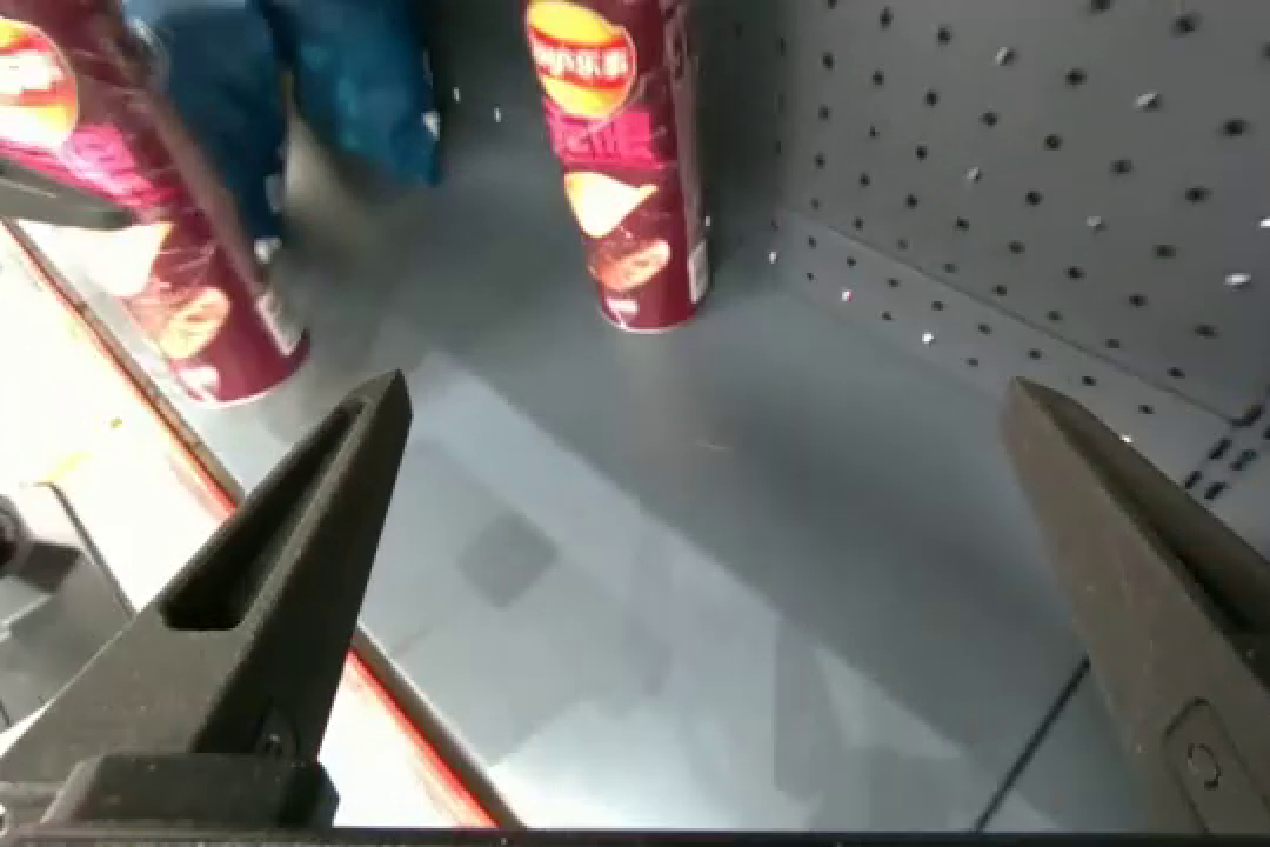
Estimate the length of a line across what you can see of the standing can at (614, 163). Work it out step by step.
Actual size ≈ 6.3 cm
Endpoints: (561, 171), (696, 151)
Size in pixels = √((696 − 561)² + (171 − 151)²) = 136 px
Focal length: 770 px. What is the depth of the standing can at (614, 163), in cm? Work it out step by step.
Depth = focal length × actual size ÷ size in pixels = 770 × 6.3 ÷ 136 = 35.7 cm
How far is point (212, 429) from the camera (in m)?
0.43
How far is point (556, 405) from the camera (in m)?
0.42
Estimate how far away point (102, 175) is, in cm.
27.0
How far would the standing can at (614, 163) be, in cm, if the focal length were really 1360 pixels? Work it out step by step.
Depth = focal length × actual size ÷ size in pixels = 1360 × 6.3 ÷ 136 = 63.0 cm
